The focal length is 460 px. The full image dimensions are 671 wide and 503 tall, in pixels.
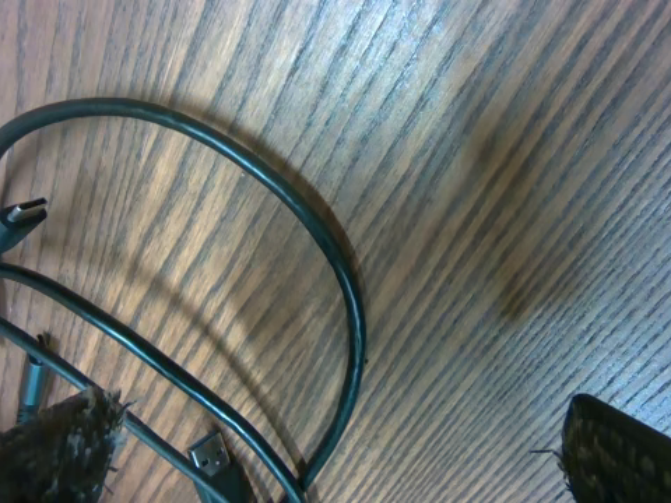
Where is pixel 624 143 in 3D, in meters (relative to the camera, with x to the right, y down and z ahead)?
(0.065, -0.024, 0.099)

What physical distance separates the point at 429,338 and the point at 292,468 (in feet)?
0.243

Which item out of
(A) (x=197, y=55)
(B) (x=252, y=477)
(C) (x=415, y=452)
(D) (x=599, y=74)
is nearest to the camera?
(D) (x=599, y=74)

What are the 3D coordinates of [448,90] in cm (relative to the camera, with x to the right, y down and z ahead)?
(2.7, -3.8, 10.6)

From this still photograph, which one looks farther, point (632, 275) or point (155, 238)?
point (155, 238)

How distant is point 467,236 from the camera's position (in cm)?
11.6

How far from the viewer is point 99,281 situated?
0.519 feet

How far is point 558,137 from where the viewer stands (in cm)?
10.3

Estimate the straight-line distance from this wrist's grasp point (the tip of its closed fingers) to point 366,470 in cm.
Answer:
6.9

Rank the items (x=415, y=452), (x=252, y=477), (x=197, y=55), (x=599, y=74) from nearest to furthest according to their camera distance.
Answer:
(x=599, y=74), (x=197, y=55), (x=415, y=452), (x=252, y=477)

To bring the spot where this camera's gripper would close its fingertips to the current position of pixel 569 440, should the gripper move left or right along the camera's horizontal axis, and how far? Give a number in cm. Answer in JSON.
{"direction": "right", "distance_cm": 4.7}

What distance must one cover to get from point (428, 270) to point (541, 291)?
29 millimetres

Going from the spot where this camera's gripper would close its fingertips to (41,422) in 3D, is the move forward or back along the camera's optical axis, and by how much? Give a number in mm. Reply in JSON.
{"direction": "back", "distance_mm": 21}

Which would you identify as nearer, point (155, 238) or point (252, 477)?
point (155, 238)

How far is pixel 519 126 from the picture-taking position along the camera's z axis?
104mm

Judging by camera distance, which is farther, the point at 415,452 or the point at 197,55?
the point at 415,452

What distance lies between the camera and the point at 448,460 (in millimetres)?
140

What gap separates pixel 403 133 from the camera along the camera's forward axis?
0.112 metres

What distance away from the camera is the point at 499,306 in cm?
12.0

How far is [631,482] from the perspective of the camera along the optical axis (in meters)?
0.074

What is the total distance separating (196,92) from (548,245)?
10.2 centimetres

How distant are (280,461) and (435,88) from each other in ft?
0.417

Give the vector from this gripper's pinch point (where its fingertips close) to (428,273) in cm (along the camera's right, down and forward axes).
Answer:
(2.3, -2.9, 2.7)

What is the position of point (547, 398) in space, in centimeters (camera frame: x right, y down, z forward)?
(5.9, 4.1, 12.4)

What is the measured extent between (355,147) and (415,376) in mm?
69

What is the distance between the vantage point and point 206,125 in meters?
0.127

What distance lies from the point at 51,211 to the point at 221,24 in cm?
8.9
